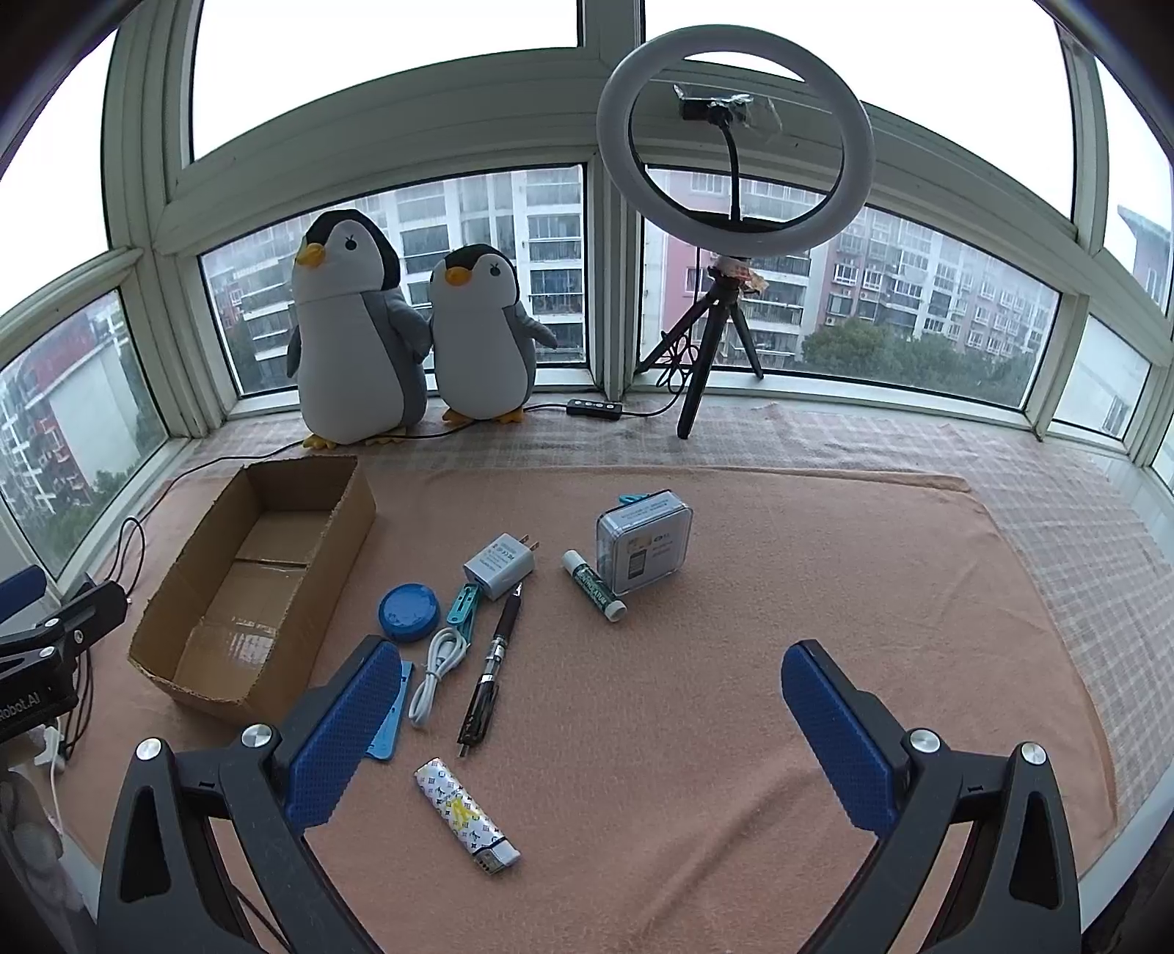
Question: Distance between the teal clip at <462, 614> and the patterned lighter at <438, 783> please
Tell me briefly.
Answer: Best guess: 12.3 cm.

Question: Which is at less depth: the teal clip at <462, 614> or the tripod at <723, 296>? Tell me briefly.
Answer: The teal clip, I think.

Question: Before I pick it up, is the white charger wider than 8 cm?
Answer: no

